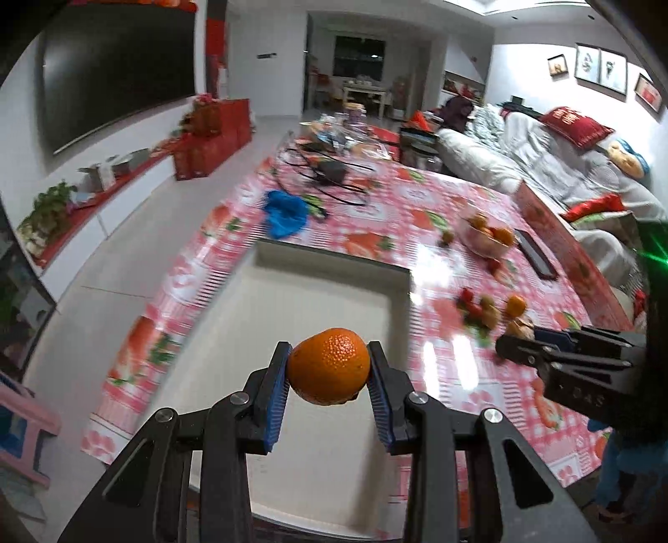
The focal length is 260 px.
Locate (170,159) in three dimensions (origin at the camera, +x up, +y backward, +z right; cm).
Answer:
(102.3, -162.7, -128.9)

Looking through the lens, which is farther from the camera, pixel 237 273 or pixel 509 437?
pixel 237 273

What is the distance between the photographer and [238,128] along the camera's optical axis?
221.6 centimetres

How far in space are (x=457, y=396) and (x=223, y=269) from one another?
1.068ft

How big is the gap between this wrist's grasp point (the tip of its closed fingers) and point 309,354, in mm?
38

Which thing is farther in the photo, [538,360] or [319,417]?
[319,417]

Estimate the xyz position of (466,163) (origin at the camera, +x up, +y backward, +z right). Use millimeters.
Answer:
(936, -1603, 1070)

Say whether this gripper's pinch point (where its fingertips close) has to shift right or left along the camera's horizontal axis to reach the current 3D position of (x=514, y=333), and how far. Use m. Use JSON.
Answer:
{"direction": "right", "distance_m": 0.143}

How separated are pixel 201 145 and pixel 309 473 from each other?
2.245 m

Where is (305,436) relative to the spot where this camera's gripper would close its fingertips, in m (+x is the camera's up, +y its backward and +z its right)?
(-0.094, -0.059, -0.019)

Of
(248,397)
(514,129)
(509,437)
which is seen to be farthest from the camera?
(514,129)

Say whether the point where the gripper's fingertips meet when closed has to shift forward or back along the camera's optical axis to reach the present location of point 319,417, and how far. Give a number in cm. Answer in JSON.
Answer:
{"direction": "forward", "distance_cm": 7.2}

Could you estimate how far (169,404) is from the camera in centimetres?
18.9

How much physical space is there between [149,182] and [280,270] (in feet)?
6.007

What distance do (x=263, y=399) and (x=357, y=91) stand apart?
572.8cm

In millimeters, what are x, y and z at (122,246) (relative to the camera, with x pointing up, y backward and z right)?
(228, -1143, -1204)

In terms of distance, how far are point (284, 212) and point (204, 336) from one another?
10.03 inches

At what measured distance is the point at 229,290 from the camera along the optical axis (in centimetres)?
28.0

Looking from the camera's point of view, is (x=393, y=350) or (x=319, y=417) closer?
(x=319, y=417)

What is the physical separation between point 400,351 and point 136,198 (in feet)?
6.251

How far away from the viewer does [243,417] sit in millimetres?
71

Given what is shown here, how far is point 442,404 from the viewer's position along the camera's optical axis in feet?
0.230

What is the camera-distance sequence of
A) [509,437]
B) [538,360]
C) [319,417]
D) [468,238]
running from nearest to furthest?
[509,437]
[538,360]
[319,417]
[468,238]

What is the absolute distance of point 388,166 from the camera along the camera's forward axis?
660 millimetres

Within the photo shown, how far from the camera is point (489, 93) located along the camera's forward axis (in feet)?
7.188

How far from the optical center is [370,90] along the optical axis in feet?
13.543

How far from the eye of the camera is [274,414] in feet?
0.249
